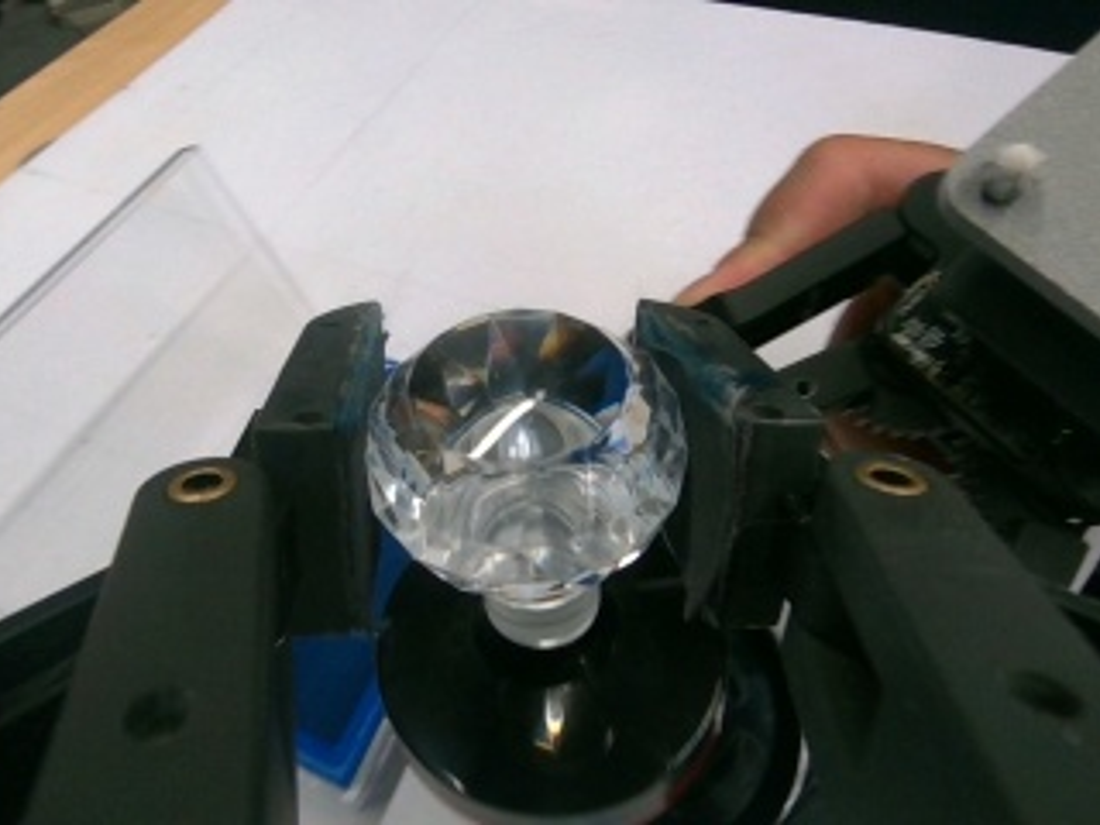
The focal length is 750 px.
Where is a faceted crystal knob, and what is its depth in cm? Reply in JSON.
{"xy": [524, 417], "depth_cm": 9.1}
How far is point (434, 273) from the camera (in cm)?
32.2
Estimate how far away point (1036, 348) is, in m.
0.10
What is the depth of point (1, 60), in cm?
179.6
